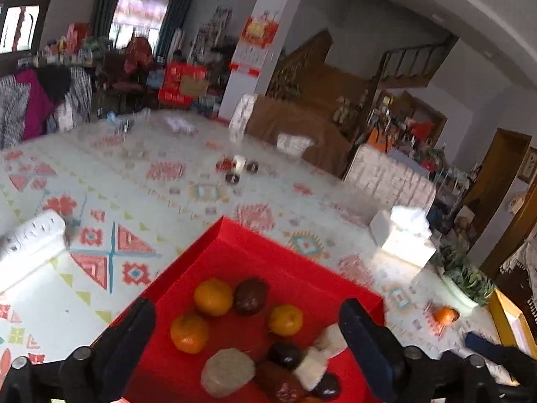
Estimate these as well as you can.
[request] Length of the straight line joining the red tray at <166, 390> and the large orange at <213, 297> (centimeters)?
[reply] The straight-line distance between the red tray at <166, 390> and the large orange at <213, 297> is 9 cm.
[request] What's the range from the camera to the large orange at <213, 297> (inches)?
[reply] The large orange at <213, 297> appears at a camera distance of 8 in.
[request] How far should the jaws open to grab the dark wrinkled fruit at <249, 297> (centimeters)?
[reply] The true width of the dark wrinkled fruit at <249, 297> is 3 cm.
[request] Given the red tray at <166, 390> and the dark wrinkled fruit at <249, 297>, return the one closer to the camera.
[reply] Measured from the camera, the closer of the red tray at <166, 390> and the dark wrinkled fruit at <249, 297> is the red tray.
